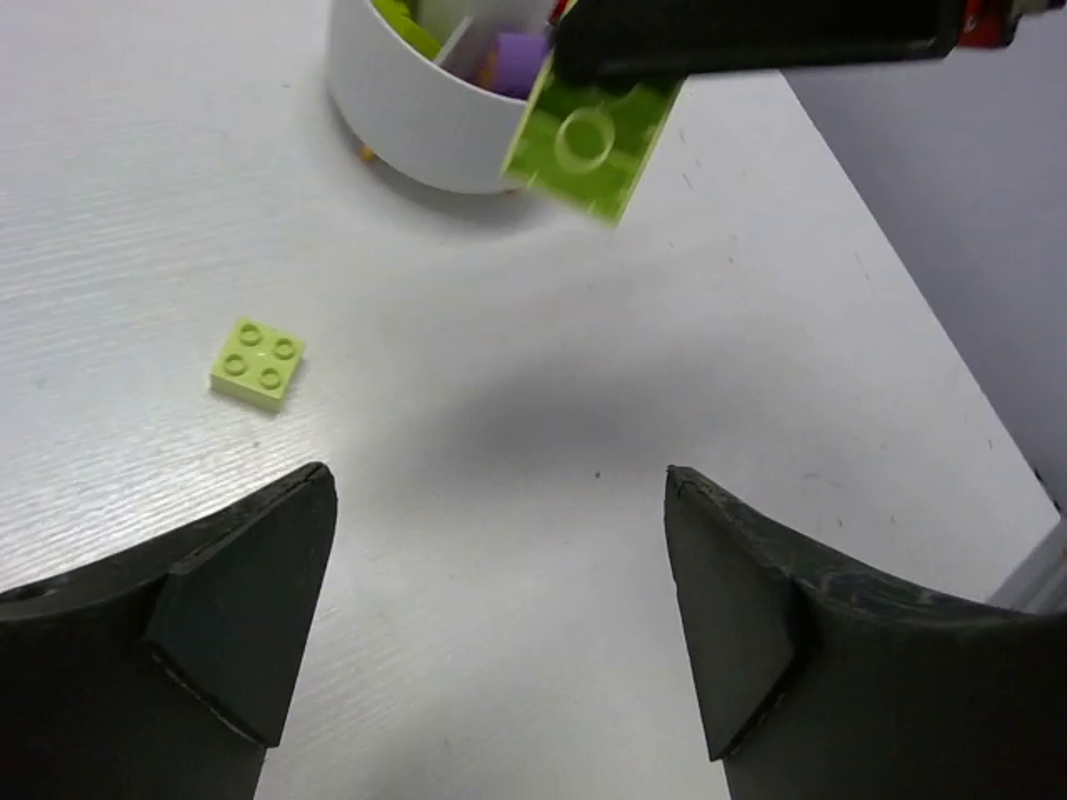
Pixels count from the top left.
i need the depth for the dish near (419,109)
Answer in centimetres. 31.5
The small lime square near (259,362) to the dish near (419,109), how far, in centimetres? 14.3
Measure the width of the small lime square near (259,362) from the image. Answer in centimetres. 3.1
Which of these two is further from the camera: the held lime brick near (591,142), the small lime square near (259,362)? small lime square
